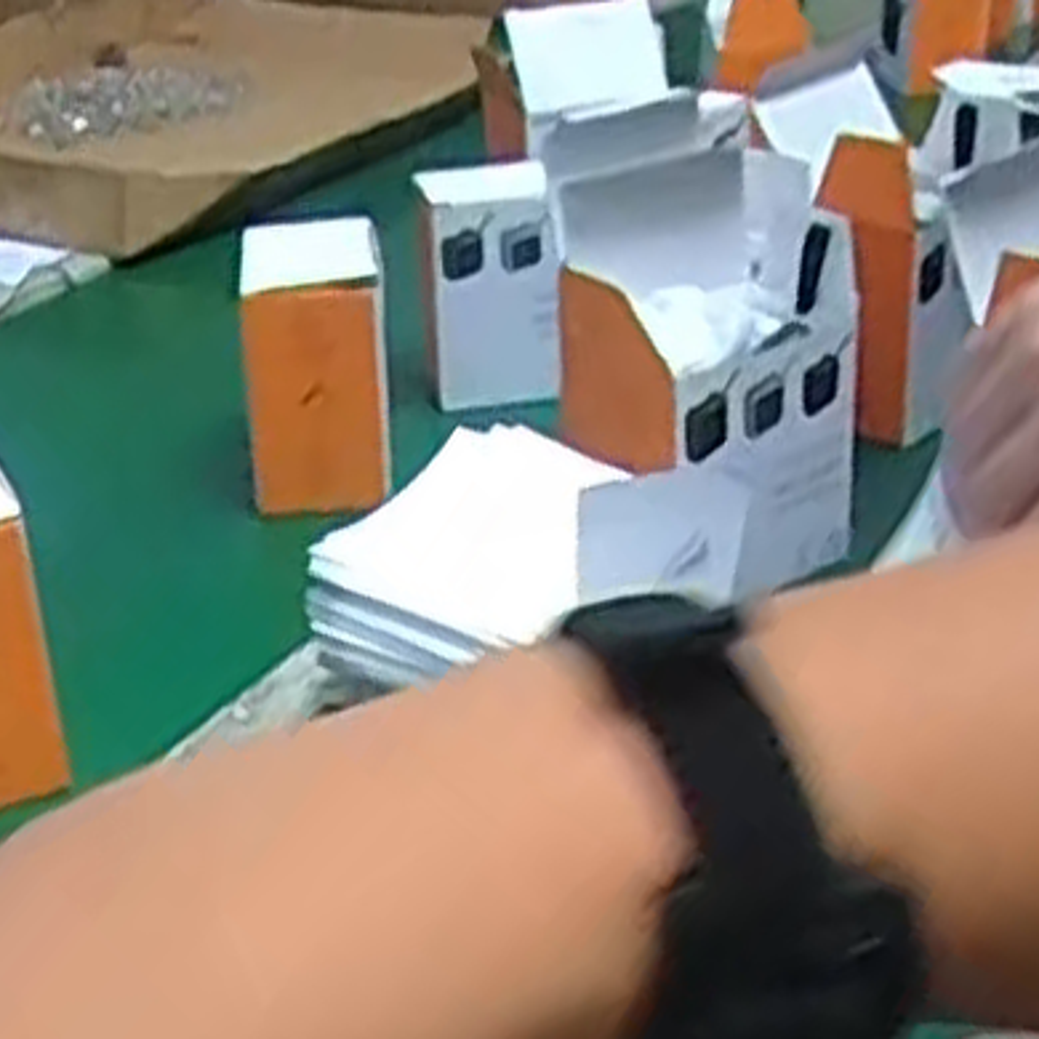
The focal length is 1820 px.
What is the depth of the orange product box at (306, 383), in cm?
87.6
